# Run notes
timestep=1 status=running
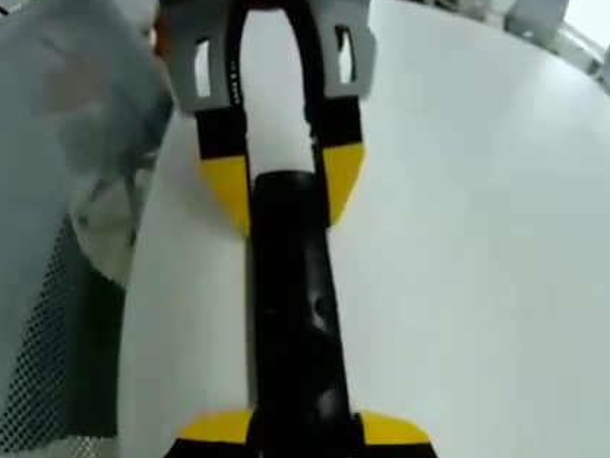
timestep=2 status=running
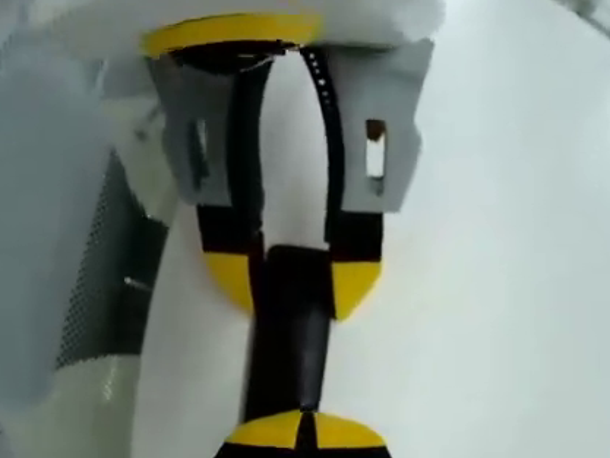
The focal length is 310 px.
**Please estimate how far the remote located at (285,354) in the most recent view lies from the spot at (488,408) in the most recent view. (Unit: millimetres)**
129

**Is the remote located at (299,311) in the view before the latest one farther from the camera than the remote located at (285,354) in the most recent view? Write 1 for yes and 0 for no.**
0

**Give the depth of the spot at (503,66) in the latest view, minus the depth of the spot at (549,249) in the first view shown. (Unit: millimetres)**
62

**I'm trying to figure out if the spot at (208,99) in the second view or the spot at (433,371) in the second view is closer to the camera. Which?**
spot at (208,99) in the second view

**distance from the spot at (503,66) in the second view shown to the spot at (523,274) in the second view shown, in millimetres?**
216

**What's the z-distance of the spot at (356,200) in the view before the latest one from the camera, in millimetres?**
181

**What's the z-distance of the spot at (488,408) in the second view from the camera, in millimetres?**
140

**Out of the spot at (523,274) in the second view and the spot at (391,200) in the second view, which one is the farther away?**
spot at (523,274) in the second view

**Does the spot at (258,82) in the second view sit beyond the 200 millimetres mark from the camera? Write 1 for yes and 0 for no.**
0

